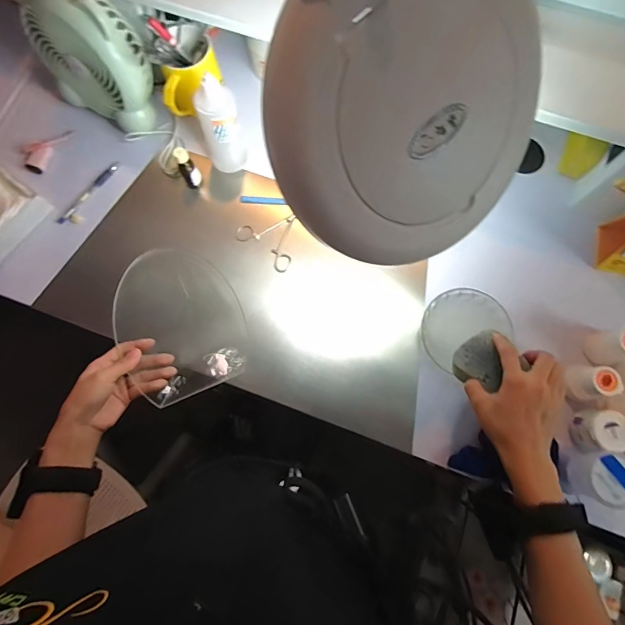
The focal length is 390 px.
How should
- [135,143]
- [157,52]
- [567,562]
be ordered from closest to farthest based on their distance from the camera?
[567,562] < [157,52] < [135,143]

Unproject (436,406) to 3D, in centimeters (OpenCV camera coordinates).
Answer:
(17.6, 13.3, 55.3)

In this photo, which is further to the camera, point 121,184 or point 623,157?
point 121,184

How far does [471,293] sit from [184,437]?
110.2cm

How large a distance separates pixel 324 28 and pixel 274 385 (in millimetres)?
442

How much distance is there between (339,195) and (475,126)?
0.408ft

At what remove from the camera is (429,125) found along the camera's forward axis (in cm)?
27.0

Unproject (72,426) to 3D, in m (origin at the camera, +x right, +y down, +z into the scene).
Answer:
(-0.260, 0.124, 0.420)

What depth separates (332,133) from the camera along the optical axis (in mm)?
248

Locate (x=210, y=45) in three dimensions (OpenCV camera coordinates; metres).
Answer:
(-0.155, -0.404, 0.587)

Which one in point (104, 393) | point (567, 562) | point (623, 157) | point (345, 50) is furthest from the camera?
point (623, 157)

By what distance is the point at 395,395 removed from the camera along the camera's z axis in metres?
0.567

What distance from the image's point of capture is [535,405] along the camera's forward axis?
0.395 metres

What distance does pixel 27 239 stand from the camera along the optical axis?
0.641 m

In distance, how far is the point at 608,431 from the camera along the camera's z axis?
0.494m

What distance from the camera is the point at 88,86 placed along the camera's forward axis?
1.981 feet

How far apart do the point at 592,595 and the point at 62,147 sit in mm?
916

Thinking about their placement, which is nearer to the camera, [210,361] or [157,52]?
[210,361]

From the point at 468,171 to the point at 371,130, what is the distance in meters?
0.098

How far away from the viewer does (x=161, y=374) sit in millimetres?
478

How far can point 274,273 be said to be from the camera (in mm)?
597

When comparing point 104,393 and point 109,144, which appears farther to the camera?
point 109,144

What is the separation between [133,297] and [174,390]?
0.152 meters
